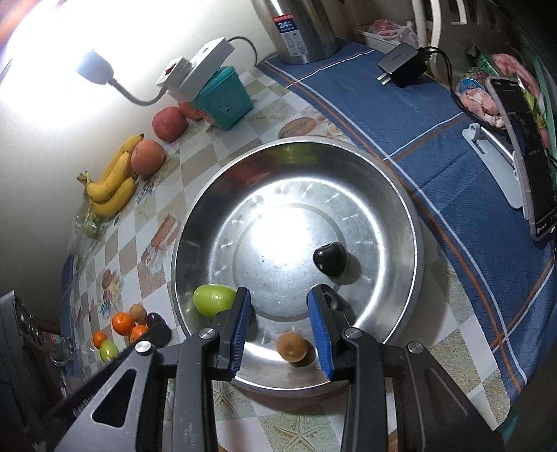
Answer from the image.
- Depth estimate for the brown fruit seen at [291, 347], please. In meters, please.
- 0.149 m
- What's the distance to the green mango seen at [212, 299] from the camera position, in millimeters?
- 177 mm
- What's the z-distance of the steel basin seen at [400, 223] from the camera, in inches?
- 5.7 in
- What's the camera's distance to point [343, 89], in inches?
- 9.6 in
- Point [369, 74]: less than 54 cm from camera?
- yep
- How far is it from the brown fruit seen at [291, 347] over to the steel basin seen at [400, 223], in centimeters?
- 12.8 cm
